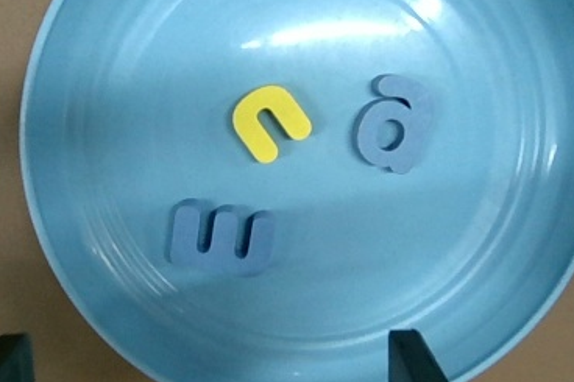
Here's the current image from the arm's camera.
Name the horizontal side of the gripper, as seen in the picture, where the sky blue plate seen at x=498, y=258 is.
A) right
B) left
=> A
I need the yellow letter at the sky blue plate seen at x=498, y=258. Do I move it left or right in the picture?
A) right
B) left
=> A
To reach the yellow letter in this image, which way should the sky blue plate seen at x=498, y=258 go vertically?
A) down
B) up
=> B
